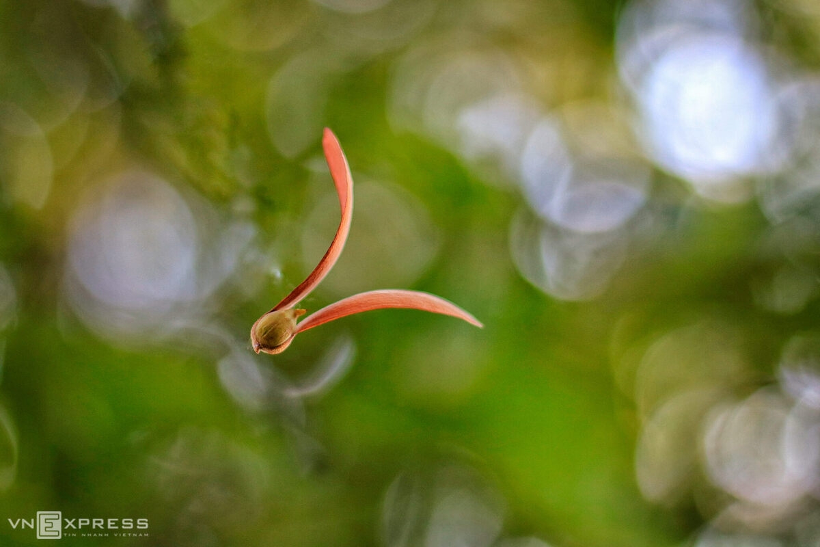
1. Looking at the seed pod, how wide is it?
1.4 cm
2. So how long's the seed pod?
2.3 cm
